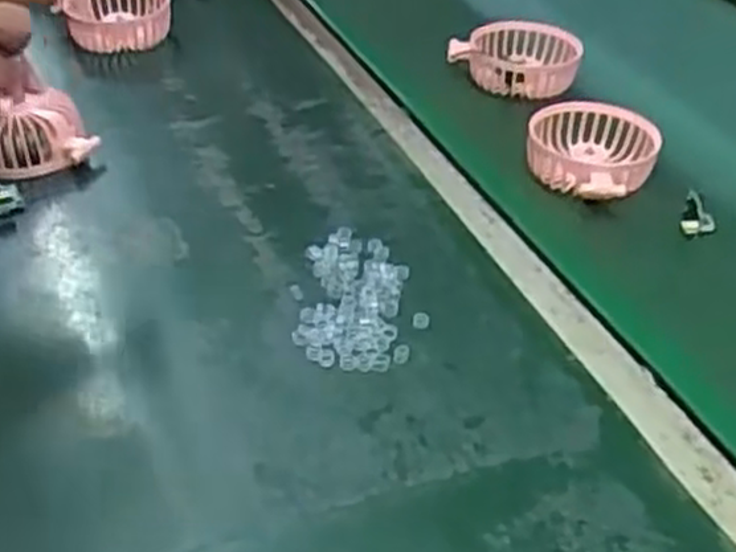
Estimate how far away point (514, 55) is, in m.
0.767
